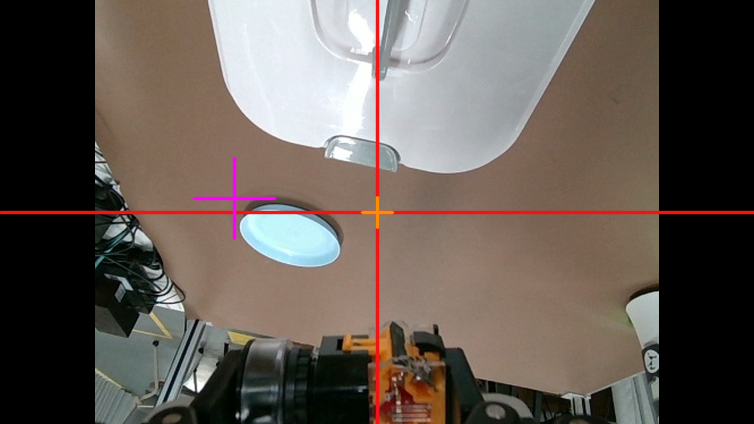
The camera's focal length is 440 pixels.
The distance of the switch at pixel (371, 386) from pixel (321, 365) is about 1.7 centimetres.
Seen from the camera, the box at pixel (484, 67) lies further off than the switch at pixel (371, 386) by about 15.7 centimetres.
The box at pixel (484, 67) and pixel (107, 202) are 79.0 centimetres apart.
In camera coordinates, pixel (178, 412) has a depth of 11.2 centimetres.
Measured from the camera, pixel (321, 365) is 13.7 centimetres away.
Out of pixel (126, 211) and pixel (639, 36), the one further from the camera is pixel (126, 211).
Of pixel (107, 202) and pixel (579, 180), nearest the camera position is pixel (579, 180).
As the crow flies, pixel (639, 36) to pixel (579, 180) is 20.5 centimetres.
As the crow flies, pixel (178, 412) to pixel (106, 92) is 60.8 centimetres.
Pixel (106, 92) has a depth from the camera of 58.5 centimetres.
